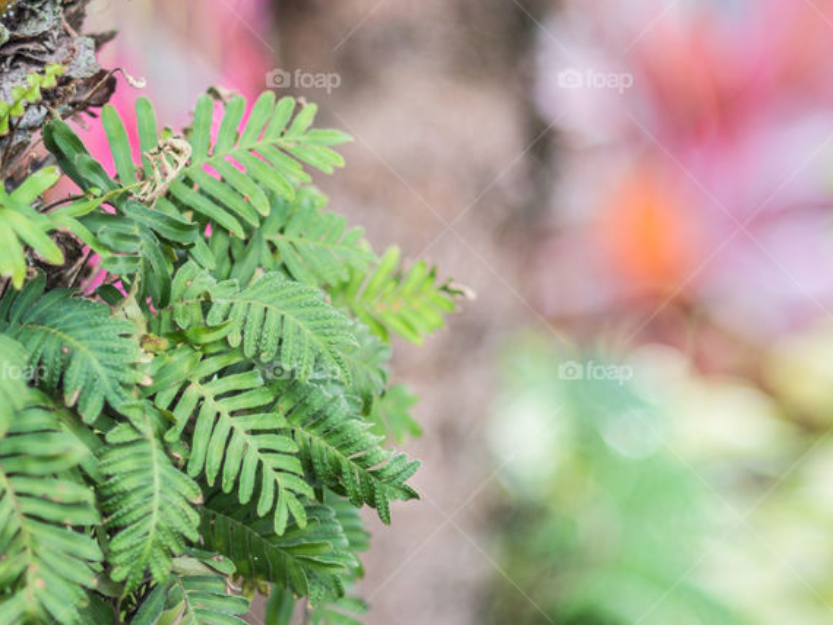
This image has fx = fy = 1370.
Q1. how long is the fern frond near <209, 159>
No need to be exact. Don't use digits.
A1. Ten centimetres.

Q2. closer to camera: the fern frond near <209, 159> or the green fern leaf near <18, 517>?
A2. The green fern leaf.

